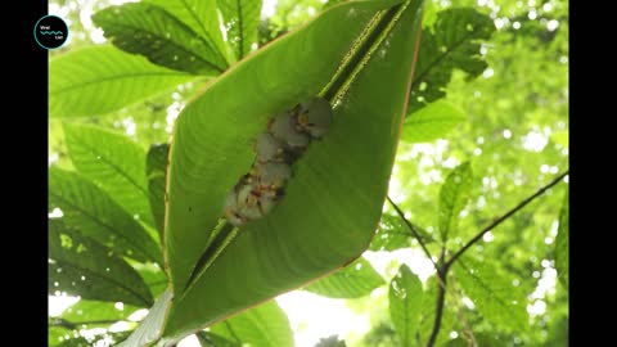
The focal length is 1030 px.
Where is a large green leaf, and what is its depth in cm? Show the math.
Position in the image: (104, 81)
Opposite edges: (49, 86), (193, 76)
Span in pixels = sqrt((193 - 49)^2 + (86 - 76)^2) = 144 px
Actual span: about 20.1 cm
Distance = focal length * actual span / span in pixels = 1030 * 20.1 / 144 = 143.8 cm
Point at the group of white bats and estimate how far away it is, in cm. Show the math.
Position in the image: (277, 160)
Opposite edges: (232, 224), (320, 98)
Span in pixels = sqrt((320 - 232)^2 + (224 - 98)^2) = 154 px
Actual span: about 14.2 cm
Distance = focal length * actual span / span in pixels = 1030 * 14.2 / 154 = 95.0 cm
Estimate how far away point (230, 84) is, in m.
0.88
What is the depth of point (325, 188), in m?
0.95
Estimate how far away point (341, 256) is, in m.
0.93
